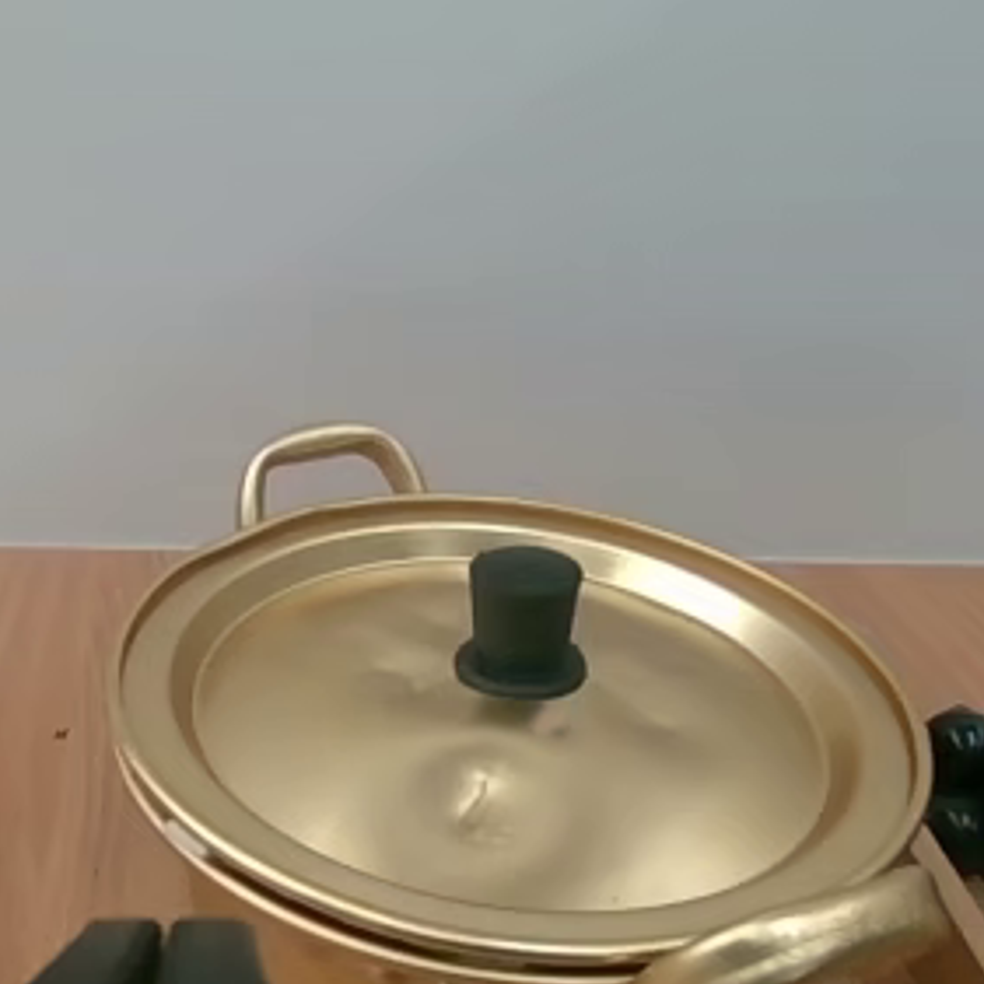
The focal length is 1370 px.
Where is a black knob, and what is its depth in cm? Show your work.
Location: (520, 653)
Edge pixels: (521, 548), (521, 698)
Apparent size = 698 − 548 = 150 px
Real size ≈ 3.1 cm
Depth = focal length × real size / apparent size = 1370 × 3.1 / 150 = 28.3 cm
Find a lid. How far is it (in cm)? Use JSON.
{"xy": [590, 747], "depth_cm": 26.9}
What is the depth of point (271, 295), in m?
0.451
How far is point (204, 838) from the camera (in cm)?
24.5
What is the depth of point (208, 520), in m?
0.494
